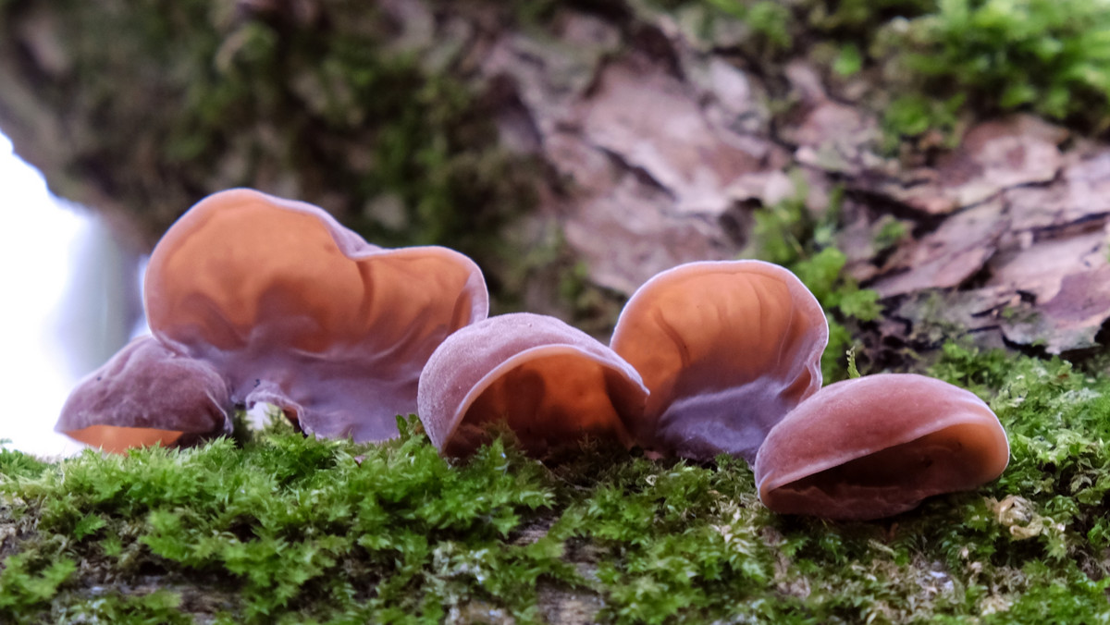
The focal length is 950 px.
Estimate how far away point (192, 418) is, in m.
0.181
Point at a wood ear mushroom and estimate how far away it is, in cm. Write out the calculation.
Location: (879, 447)
Endpoints: (755, 470), (1001, 427)
Apparent span = √((1001 - 755)² + (470 - 427)²) = 250 px
Real span ≈ 3.7 cm
Distance = focal length × real span / apparent span = 950 × 3.7 / 250 = 14.1 cm
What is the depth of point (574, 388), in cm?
15.6
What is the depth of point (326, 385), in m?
0.192
